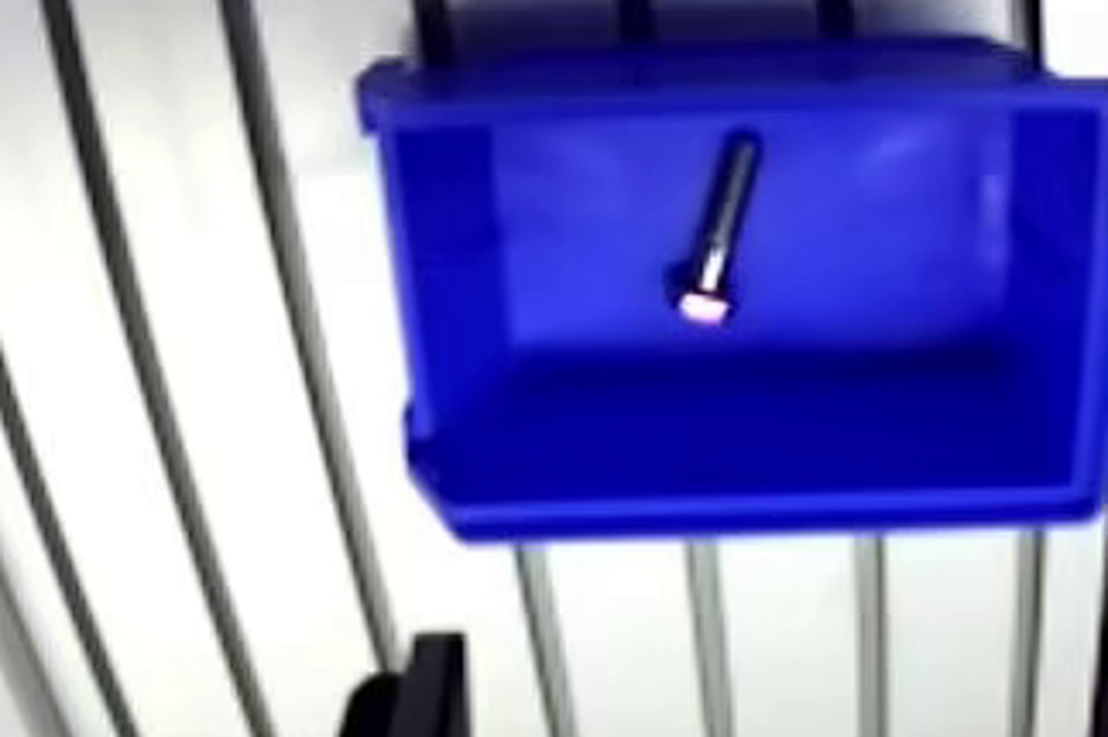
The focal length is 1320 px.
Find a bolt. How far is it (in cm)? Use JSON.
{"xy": [708, 299], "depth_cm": 32.8}
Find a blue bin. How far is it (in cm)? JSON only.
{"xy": [890, 402], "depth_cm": 33.3}
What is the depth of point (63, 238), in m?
0.35
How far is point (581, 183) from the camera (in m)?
0.33
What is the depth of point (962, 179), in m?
0.33
